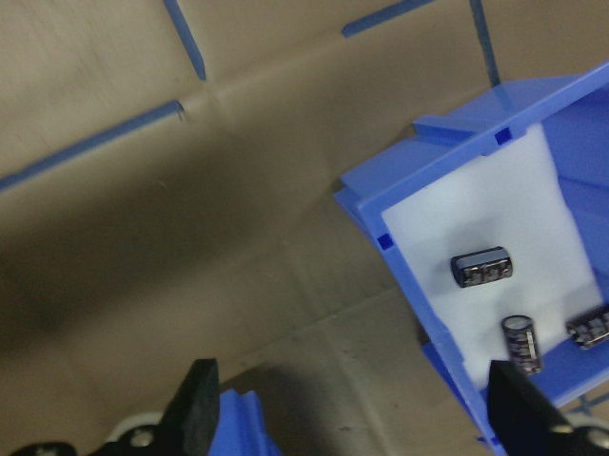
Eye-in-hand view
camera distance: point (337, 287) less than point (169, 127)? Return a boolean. False
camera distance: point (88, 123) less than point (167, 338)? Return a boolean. True
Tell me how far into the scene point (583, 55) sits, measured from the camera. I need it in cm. 33.3 centimeters.
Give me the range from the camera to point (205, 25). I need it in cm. 29.0 centimeters.
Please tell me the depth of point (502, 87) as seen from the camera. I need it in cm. 31.7 centimeters.
